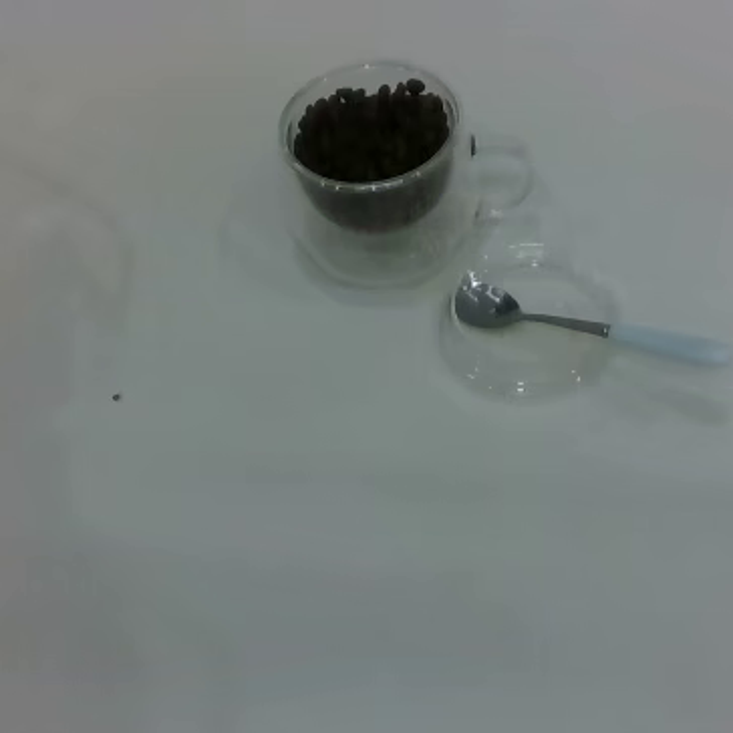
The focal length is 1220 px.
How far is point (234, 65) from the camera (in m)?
0.719
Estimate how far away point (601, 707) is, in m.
0.495
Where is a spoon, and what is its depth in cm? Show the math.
Position in the image: (484, 307)
Opposite edges: (454, 295), (714, 366)
Size in the image = √((714 − 454)² + (366 − 295)²) = 270 px
Physical size ≈ 13.0 cm
Distance = focal length × physical size ÷ size in the image = 1220 × 13.0 ÷ 270 = 58.7 cm
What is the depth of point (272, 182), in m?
0.667
